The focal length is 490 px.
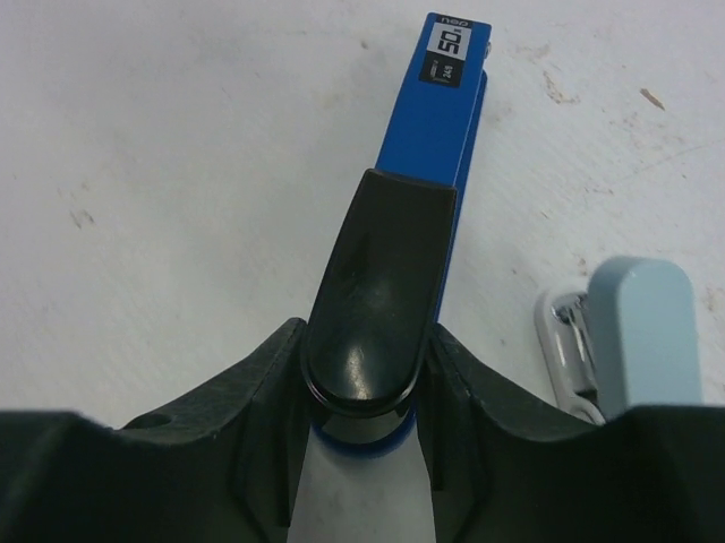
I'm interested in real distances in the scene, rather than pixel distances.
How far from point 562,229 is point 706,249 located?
0.056m

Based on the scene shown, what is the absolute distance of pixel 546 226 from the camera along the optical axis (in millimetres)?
184

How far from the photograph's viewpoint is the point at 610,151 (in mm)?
196

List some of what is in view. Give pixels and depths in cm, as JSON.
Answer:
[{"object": "blue stapler", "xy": [441, 102], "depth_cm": 14.6}]

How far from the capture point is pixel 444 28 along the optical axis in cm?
16.4

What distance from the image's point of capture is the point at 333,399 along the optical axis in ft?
0.334

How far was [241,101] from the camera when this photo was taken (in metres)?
0.197

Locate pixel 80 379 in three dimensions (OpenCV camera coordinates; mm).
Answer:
(-92, 35, 161)

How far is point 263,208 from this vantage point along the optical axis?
183 mm

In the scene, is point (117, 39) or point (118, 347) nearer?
point (118, 347)

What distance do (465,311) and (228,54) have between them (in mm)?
142

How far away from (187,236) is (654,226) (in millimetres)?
175

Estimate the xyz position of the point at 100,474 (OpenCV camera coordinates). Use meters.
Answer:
(-0.021, 0.016, 0.040)

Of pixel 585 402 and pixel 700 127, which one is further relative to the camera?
pixel 700 127

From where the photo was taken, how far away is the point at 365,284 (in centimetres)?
11.3

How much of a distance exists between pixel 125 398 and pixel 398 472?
9.1cm

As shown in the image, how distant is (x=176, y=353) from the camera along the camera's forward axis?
0.165 meters

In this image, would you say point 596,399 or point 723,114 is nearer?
point 596,399
